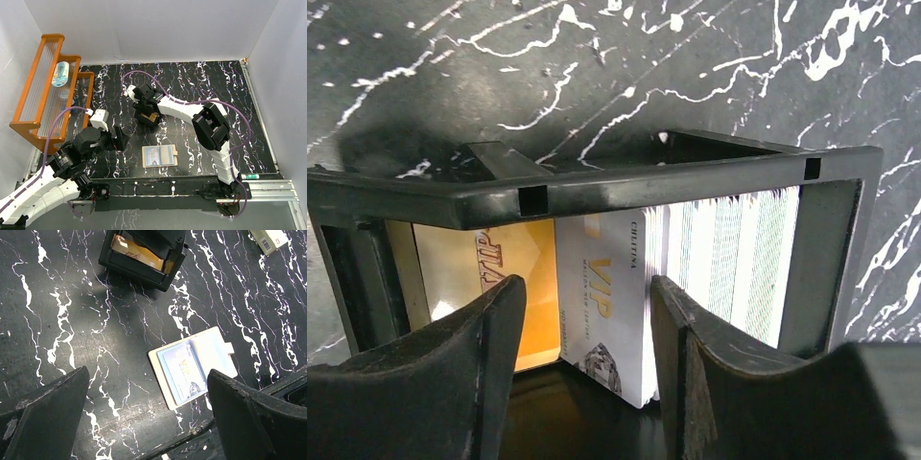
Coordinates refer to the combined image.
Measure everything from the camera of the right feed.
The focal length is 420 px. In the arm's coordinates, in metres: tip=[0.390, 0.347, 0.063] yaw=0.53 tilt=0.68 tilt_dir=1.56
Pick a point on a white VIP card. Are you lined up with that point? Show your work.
White VIP card: at (607, 289)
Going straight down, the gripper lands at: (563, 260)
Error right in the picture ≈ 0.012 m
Error up in the picture ≈ -0.008 m
Picture right, in the arm's axes = (cos(yaw), sin(yaw)) = (cos(0.53), sin(0.53)) = (0.863, 0.506)
Picture up, in the arm's axes = (-sin(yaw), cos(yaw)) = (-0.506, 0.863)
Move = error right × picture right + error up × picture up = 0.012 × (0.863, 0.506) + (-0.008) × (-0.506, 0.863) = (0.014, -0.001) m
Goal = tip + move = (0.390, 0.347) + (0.014, -0.001) = (0.404, 0.346) m
Distance to move = √(0.014² + (-0.001)²) = 0.014 m
Lined up (within 0.02 m)? 0.014 < 0.02, so yes
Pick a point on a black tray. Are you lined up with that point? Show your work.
Black tray: at (584, 186)
Going straight down, the gripper lands at: (563, 260)
Error right in the picture ≈ -0.010 m (measured in the arm's xy plane; from this camera angle, the point appears right of the landing spot)
Error up in the picture ≈ 0.041 m
Picture right, in the arm's axes = (cos(yaw), sin(yaw)) = (cos(0.53), sin(0.53)) = (0.863, 0.506)
Picture up, in the arm's axes = (-sin(yaw), cos(yaw)) = (-0.506, 0.863)
Move = error right × picture right + error up × picture up = -0.010 × (0.863, 0.506) + 0.041 × (-0.506, 0.863) = (-0.029, 0.030) m
Goal = tip + move = (0.390, 0.347) + (-0.029, 0.030) = (0.361, 0.377) m
Distance to move = √((-0.029)² + 0.030²) = 0.042 m
Lined up (within 0.02 m)? 0.042 ≥ 0.02, so no
